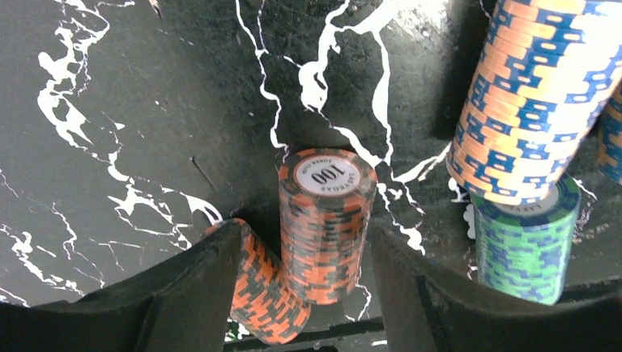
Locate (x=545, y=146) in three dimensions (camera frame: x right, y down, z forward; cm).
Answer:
(7.4, -0.9, 11.0)

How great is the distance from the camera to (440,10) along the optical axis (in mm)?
121

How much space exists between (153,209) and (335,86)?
0.114 metres

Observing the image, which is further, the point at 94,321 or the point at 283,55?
the point at 283,55

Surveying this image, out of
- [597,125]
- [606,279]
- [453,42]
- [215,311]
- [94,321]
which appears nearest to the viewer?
[94,321]

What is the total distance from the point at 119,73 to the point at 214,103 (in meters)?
0.037

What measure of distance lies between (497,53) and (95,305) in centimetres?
12.0

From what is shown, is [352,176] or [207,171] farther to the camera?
[207,171]

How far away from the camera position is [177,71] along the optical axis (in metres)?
0.135

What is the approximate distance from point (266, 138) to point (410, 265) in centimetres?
8.7

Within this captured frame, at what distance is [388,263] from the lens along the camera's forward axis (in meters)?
0.113

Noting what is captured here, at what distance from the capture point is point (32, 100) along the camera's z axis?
0.143 metres

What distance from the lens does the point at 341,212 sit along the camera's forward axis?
129 mm

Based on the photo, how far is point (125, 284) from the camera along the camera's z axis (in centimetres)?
8.1

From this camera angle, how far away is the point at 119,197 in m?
0.176

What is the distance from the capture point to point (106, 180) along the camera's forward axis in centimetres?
16.9

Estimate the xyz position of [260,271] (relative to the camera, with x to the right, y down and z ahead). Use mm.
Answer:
(-24, 46, 168)

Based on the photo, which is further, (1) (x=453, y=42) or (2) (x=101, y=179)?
(2) (x=101, y=179)

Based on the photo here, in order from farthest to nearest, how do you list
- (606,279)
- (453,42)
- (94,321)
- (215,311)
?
(606,279) > (453,42) > (215,311) > (94,321)

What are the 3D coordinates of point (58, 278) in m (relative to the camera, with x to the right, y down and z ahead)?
(-0.162, 0.066, 0.221)

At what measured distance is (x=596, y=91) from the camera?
0.322 feet

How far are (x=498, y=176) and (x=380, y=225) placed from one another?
79 millimetres

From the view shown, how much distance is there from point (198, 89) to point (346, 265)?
96 mm
